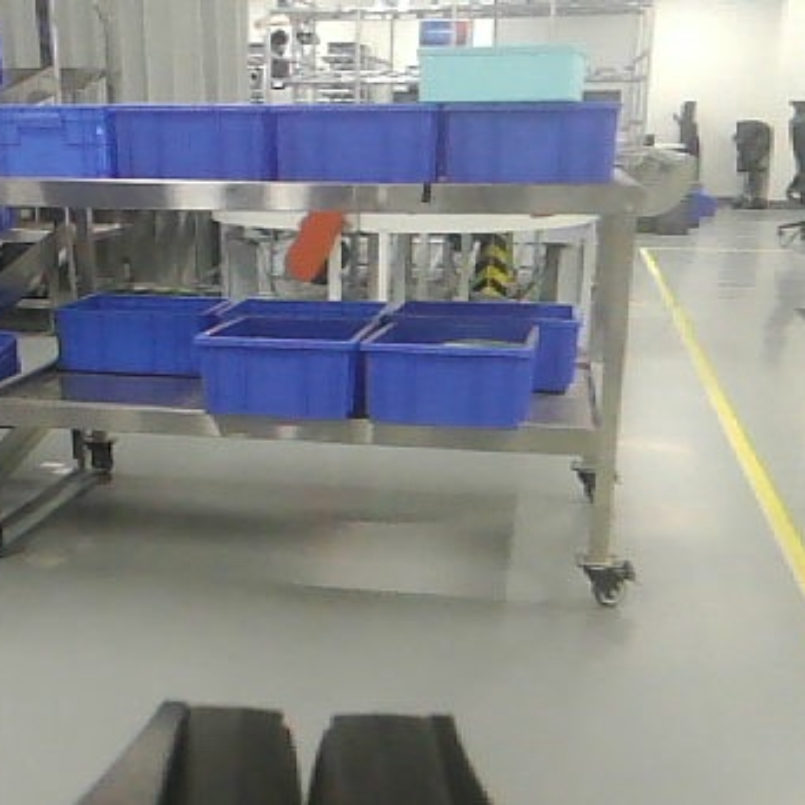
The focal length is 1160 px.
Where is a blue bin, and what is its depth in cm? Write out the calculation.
Position in the image: (328, 142)
Edges: (276, 143), (438, 143)
Size in pixels = 438 - 276 = 162 px
Real size ≈ 30.7 cm
Distance from the camera = focal length · real size / size in pixels = 1160 · 30.7 / 162 = 219.8 cm
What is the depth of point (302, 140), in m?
2.208
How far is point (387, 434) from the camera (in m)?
2.320
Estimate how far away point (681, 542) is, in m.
2.777
